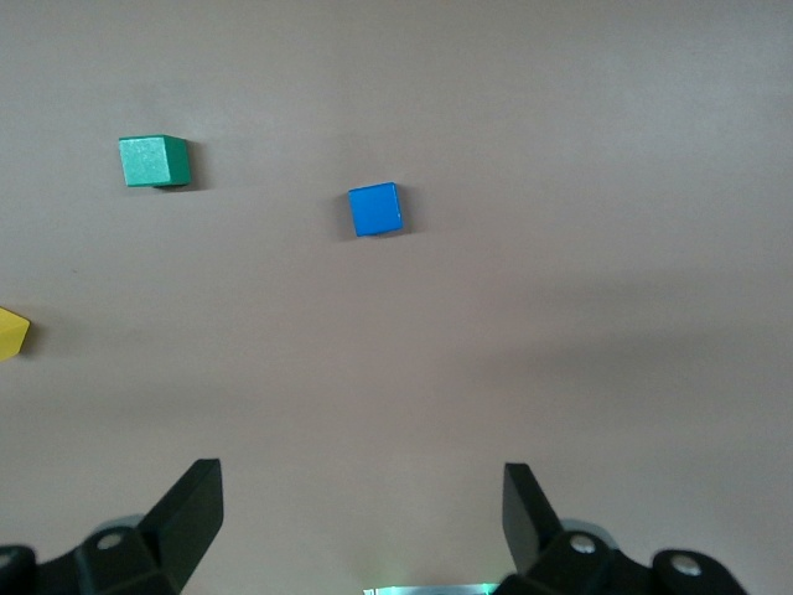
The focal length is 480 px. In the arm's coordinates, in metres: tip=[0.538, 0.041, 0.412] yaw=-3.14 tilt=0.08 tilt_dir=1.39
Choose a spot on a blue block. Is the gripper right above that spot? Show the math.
Blue block: pixel (373, 203)
Going straight down, the gripper lands at: (392, 281)
Error right in the image ≈ -0.018 m
Error up in the image ≈ 0.091 m
Image right, in the arm's axes = (cos(yaw), sin(yaw)) = (cos(-3.14), sin(-3.14)) = (-1.000, -0.002)
Image up, in the arm's axes = (-sin(yaw), cos(yaw)) = (0.002, -1.000)
Move = error right × image right + error up × image up = -0.018 × (-1.000, -0.002) + 0.091 × (0.002, -1.000) = (0.018, -0.091) m
Target = tip + move = (0.538, 0.041) + (0.018, -0.091) = (0.556, -0.050) m
Distance to move = √(0.018² + (-0.091)²) = 0.093 m
Lined up (within 0.02 m)? 0.093 ≥ 0.02, so no
